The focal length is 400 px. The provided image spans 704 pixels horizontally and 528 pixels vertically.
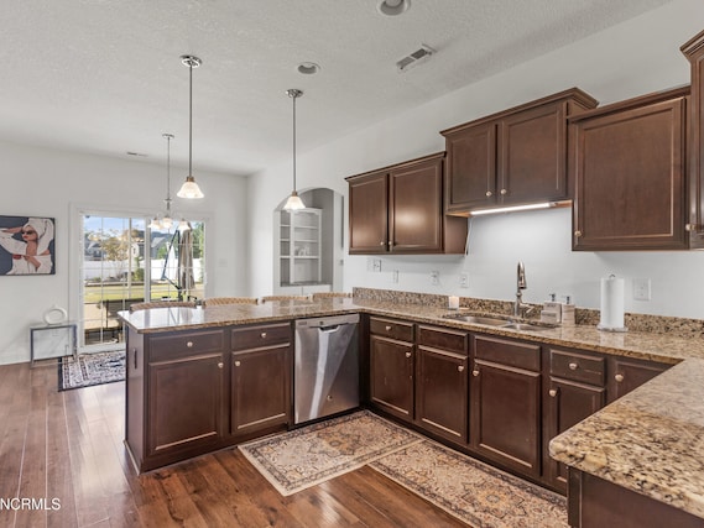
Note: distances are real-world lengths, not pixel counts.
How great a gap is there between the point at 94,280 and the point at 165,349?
13.6 ft

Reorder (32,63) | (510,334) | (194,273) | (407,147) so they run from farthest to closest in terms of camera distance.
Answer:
(194,273), (407,147), (32,63), (510,334)

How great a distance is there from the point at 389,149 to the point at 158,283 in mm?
4310

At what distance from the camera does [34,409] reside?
11.6 feet

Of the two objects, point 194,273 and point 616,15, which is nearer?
point 616,15

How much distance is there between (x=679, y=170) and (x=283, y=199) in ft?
16.2

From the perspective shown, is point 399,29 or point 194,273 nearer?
point 399,29

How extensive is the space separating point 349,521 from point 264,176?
18.3 ft

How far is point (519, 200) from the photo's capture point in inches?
107

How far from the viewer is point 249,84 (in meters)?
3.46

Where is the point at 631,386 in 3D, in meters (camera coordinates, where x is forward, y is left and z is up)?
(1.94, -1.34, -0.59)

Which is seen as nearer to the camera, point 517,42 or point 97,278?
point 517,42

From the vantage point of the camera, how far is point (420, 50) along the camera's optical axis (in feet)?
9.55

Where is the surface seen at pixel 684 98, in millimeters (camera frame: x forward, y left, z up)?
(2030, -1674, 835)

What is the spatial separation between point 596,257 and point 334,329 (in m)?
1.98

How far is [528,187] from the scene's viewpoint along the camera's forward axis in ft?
8.79

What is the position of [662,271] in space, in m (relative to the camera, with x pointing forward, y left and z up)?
(2.41, -1.85, -0.04)

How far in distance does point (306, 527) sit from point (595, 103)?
3087 mm

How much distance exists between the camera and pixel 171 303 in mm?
3891

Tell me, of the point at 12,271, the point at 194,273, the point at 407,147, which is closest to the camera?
the point at 407,147

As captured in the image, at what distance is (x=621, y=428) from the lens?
1.04 m

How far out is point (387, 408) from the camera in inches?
130

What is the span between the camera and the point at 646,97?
7.02ft
